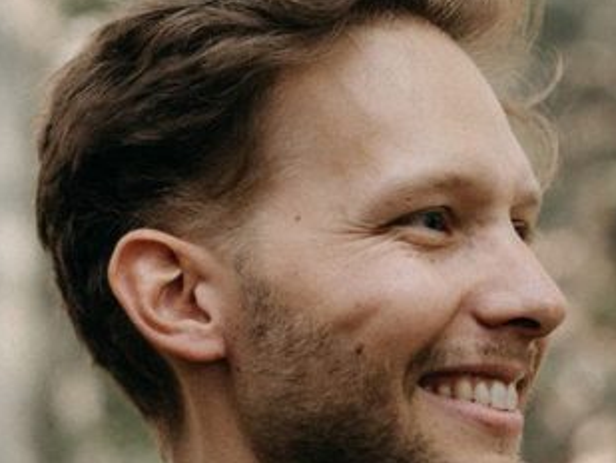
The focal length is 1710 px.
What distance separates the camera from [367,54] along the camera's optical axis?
7.11ft

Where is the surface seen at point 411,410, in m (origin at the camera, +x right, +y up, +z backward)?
(0.12, -0.21, -1.99)

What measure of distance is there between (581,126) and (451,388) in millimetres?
18048

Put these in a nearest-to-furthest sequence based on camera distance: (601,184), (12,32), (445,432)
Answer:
(445,432) < (12,32) < (601,184)

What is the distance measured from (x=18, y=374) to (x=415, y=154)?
6629 millimetres

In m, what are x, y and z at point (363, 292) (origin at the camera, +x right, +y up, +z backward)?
(0.07, -0.07, -1.98)

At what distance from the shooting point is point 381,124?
82.6 inches

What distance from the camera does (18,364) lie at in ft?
27.8

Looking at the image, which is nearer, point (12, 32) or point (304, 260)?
point (304, 260)

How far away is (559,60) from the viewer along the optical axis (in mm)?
2777

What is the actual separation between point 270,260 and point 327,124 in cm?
19

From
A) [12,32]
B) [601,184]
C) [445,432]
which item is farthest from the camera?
[601,184]

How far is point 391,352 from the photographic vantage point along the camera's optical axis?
1.98 meters

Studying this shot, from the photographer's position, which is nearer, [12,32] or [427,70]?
[427,70]

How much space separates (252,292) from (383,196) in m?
0.20

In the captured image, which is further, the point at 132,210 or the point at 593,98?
the point at 593,98

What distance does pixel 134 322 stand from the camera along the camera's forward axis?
215 centimetres

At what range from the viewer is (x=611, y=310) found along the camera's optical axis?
63.2 feet

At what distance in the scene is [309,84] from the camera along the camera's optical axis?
7.03 ft

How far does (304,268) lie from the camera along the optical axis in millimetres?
2028

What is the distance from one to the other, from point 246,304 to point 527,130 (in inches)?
34.2

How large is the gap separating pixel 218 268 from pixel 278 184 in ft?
0.41

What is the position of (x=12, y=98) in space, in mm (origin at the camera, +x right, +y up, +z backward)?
(-1521, 685, -8946)
